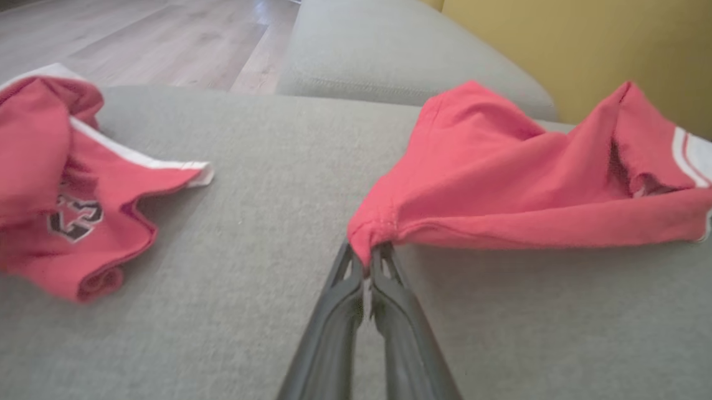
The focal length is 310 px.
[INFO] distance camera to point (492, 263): 18.1 cm
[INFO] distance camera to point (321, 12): 83.8 cm
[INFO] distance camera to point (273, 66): 148.5 cm
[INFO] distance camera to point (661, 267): 19.3 cm
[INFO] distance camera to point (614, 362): 14.3 cm
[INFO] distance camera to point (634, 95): 27.8 cm
